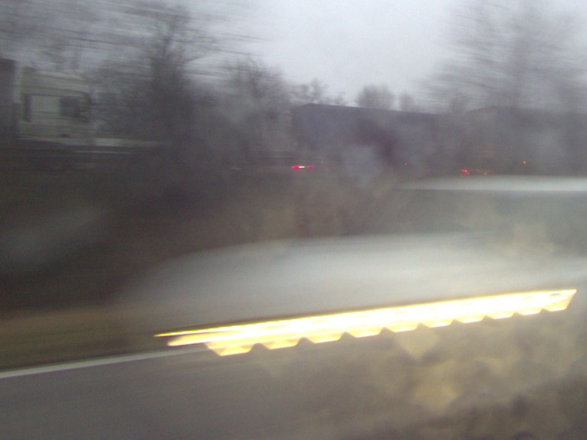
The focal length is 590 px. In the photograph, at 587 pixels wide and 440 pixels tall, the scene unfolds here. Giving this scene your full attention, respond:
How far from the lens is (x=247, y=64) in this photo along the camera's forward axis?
44.6 feet

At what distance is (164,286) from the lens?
31.0 feet

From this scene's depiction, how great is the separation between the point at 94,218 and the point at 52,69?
7.66 feet

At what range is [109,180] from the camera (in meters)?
11.3

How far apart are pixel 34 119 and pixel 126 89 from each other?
140 centimetres

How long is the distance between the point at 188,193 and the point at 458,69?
9.86 meters

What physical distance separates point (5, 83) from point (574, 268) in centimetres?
927

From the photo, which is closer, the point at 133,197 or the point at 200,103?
the point at 133,197

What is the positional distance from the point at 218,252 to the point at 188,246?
0.48 metres

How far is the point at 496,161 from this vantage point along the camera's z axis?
40.4ft

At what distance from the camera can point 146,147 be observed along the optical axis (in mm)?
10625

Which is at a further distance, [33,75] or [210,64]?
[210,64]

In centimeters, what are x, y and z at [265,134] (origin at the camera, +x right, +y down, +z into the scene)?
(-64, -196, 1408)

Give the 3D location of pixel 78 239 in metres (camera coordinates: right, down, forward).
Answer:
(-3.26, 0.26, 9.59)

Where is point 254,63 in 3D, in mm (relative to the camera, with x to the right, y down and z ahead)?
(-867, -3452, 13463)

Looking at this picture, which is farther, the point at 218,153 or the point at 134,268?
the point at 218,153

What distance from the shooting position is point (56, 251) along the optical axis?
9.10 meters

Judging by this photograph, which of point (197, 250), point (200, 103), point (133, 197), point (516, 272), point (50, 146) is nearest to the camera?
point (516, 272)

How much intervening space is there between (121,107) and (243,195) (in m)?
2.61

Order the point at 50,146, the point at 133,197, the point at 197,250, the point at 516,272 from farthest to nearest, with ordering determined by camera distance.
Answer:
the point at 133,197, the point at 197,250, the point at 50,146, the point at 516,272

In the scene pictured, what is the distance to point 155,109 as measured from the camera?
1059 centimetres

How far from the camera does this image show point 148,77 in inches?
450

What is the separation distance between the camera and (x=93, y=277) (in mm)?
9175
